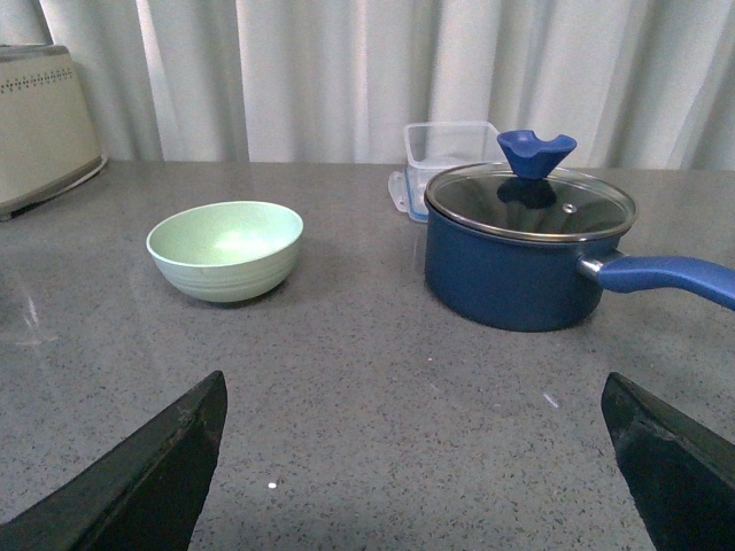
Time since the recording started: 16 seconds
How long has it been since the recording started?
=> It has been 16 seconds since the recording started.
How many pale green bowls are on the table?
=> There is one pale green bowl on the table.
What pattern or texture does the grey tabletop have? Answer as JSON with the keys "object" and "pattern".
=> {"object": "tabletop", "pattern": "speckled"}
Depth reading at the spot at column 397, row 31 in cm? Leave out the unit.
=> 65.3
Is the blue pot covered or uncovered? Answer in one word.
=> Covered
Which has more distance from the camera: the lidded pot near column 517, row 258 or the spot at column 547, row 449?
=> lidded pot near column 517, row 258
